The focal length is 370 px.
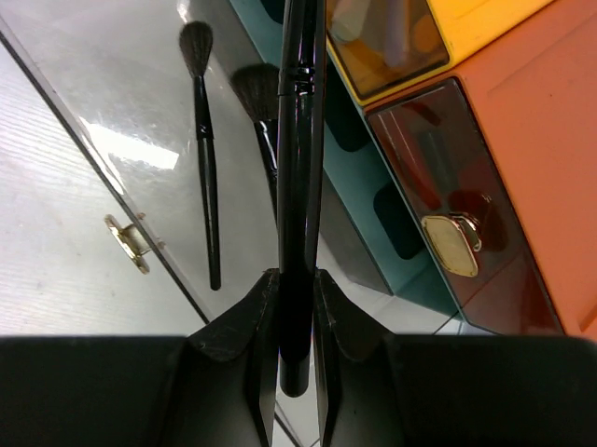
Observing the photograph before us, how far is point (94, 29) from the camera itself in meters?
0.295

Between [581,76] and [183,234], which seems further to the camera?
[183,234]

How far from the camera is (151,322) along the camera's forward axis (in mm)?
323

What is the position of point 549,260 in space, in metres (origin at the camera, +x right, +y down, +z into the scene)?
(0.123, 0.019, 0.175)

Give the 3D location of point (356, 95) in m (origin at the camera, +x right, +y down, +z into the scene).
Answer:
(0.035, -0.072, 0.208)

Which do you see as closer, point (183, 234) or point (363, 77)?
point (363, 77)

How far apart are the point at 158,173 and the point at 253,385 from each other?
289mm

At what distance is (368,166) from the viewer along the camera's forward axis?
11.94 inches

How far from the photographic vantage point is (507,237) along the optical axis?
0.177m

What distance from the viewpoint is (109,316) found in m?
0.309

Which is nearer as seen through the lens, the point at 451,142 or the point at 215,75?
the point at 451,142

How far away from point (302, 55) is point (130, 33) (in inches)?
10.52

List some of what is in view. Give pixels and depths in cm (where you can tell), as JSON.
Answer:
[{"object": "small gold handle", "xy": [127, 242]}, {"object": "black long-handled brush", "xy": [301, 139], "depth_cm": 11.2}, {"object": "gold knob", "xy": [451, 245], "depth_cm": 19.4}]

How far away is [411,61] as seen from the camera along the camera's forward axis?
16.5cm

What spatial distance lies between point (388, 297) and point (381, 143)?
0.251 metres

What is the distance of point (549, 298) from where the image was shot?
0.588ft

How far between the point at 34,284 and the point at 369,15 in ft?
0.999

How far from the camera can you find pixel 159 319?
32.6 centimetres
